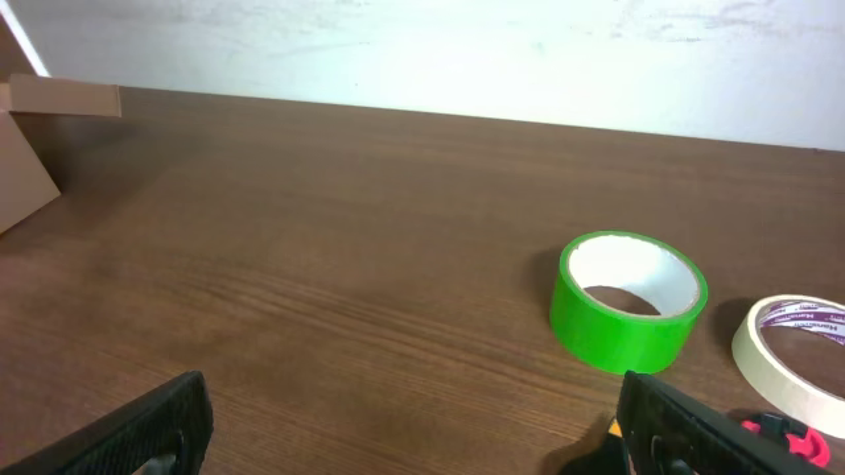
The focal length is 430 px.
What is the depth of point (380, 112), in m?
0.647
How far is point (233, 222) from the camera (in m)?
0.434
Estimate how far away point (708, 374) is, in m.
0.272
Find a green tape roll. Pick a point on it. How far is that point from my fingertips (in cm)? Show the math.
Where the fingertips would meet: at (417, 393), depth ~ 9.5 cm
Green tape roll: at (617, 341), depth ~ 25.8 cm
Ahead = object depth - fingertip depth = 25.8 - 9.5 = 16.3 cm
Right of the fingertips ~ 12.0 cm
Down from the fingertips ~ 2.9 cm
Total distance = sqrt(ahead**2 + right**2 + down**2) = sqrt(16.3**2 + 12.0**2 + 2.9**2) = 20.4 cm
